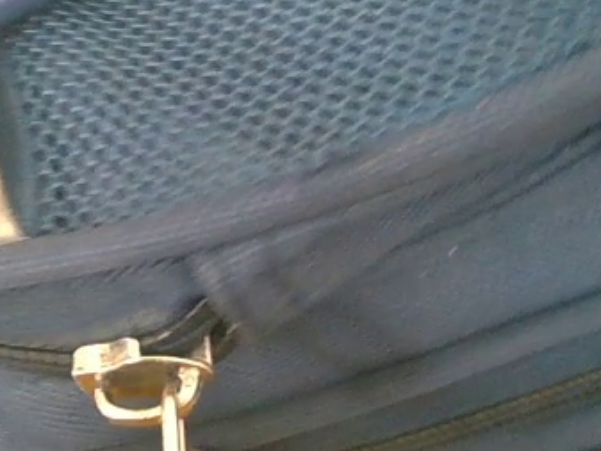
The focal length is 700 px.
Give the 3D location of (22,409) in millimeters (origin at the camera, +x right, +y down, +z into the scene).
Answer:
(-37, 24, 88)

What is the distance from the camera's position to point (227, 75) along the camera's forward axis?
7.9 centimetres

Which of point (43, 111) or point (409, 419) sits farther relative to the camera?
point (409, 419)

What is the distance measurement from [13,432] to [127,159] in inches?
1.69

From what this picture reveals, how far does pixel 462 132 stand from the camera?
0.073 meters

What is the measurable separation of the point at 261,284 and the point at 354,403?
28mm

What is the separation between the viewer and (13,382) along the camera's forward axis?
3.39 inches

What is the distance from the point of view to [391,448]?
106 mm

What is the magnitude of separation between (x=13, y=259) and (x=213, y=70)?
31 millimetres

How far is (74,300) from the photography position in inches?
3.14

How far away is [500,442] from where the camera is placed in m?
0.105

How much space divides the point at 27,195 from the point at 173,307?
0.021m

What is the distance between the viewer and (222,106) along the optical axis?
0.078m

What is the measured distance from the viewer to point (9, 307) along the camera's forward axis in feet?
0.265

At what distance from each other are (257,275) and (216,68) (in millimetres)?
24

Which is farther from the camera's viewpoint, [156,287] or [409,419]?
[409,419]

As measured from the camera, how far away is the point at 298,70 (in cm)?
7.8

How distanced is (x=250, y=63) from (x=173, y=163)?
1.4cm

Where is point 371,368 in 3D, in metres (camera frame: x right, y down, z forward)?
(0.009, 0.019, 0.097)

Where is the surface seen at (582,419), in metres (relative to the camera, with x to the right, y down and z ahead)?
(0.038, 0.027, 0.103)
